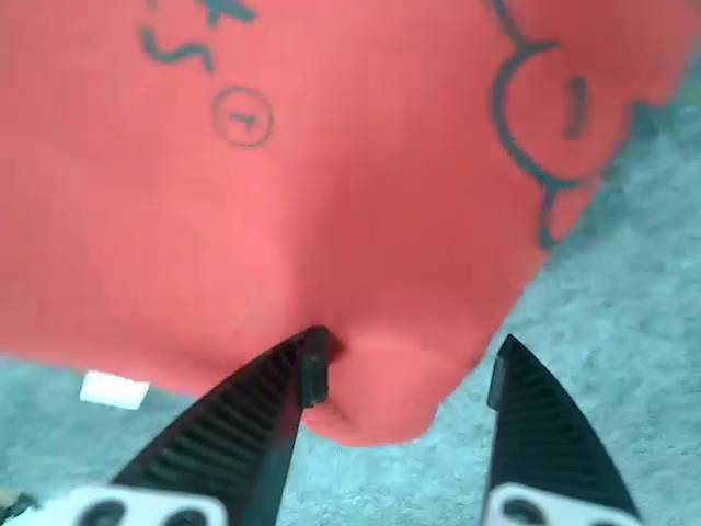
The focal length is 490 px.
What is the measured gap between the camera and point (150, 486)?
7.7 centimetres

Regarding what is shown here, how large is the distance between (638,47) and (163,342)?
0.470ft

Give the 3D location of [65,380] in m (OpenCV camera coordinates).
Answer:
(-0.097, 0.038, 0.161)

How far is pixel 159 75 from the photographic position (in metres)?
0.103

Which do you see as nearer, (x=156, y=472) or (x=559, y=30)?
(x=156, y=472)

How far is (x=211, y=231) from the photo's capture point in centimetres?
12.3

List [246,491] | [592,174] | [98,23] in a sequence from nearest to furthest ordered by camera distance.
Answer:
[246,491], [98,23], [592,174]

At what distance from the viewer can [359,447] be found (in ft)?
0.629

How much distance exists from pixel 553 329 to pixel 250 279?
0.309 feet

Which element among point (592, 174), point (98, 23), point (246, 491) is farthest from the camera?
point (592, 174)

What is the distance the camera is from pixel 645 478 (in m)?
0.213

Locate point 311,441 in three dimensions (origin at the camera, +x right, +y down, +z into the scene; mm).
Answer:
(-19, 67, 188)

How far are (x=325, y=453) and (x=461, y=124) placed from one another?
0.458 ft

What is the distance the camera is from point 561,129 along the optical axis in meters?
0.114

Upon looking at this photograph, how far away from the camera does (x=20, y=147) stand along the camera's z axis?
0.109m

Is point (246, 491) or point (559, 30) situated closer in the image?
point (246, 491)

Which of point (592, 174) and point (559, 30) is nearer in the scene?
point (559, 30)

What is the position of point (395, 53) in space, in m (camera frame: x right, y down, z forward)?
(0.007, -0.042, 0.100)

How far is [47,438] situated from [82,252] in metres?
0.094

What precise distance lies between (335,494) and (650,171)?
0.565 ft

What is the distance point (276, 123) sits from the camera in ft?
0.351

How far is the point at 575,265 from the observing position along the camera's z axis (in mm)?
140

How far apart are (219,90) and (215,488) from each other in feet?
0.250
